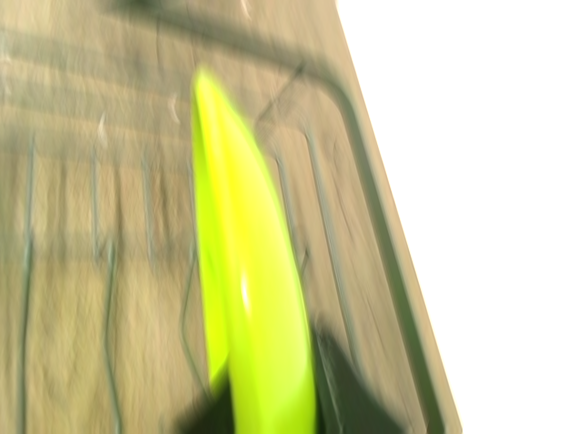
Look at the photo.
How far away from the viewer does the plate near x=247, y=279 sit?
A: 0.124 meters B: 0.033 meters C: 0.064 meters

C

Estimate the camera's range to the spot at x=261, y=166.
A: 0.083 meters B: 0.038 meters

A

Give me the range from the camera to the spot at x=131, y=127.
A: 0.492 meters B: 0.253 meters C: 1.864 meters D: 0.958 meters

B

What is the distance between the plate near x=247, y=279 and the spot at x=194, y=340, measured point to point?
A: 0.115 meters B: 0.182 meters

B

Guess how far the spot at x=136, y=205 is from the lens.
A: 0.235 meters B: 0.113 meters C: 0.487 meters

A

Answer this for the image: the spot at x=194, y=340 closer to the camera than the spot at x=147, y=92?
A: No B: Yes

B

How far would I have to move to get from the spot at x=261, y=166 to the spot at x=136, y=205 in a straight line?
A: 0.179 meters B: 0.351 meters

A

